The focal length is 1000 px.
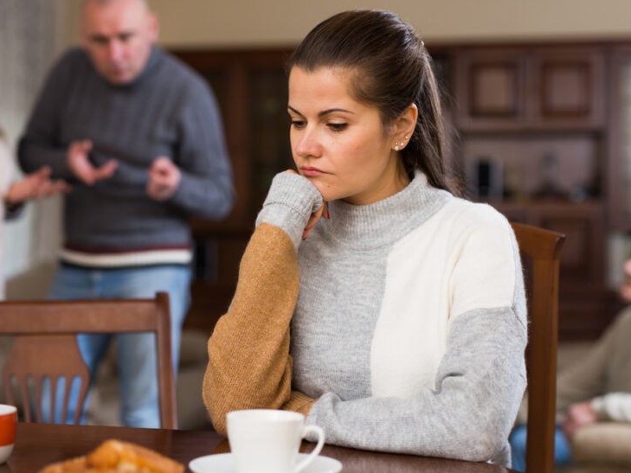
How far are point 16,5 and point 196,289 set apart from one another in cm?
192

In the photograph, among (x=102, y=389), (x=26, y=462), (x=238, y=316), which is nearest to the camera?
(x=26, y=462)

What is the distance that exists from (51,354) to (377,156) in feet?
1.88

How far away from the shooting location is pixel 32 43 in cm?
578

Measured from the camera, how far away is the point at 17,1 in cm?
551

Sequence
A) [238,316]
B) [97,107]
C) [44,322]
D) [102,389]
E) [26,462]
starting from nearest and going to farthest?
[26,462] → [238,316] → [44,322] → [97,107] → [102,389]

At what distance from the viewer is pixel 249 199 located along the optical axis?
6028 mm

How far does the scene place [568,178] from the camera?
20.0 feet

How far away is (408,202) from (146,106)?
139cm

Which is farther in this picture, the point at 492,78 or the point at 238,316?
the point at 492,78

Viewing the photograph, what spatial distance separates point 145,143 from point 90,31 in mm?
317

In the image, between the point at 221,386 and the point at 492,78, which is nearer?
the point at 221,386

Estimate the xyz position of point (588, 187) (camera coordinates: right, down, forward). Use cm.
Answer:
(163, -29, 602)

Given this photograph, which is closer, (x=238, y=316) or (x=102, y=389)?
(x=238, y=316)

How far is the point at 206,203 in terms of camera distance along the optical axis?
2.56 meters

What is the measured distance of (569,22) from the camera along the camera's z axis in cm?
590

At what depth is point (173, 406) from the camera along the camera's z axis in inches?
57.0

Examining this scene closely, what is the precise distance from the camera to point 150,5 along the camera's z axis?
20.4 feet

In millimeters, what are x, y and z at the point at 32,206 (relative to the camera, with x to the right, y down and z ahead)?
(-1649, -176, 5764)

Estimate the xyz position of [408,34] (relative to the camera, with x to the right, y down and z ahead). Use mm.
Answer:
(126, -277, 1369)

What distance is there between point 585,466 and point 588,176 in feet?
12.6

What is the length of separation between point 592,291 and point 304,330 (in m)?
4.68

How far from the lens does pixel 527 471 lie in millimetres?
1356
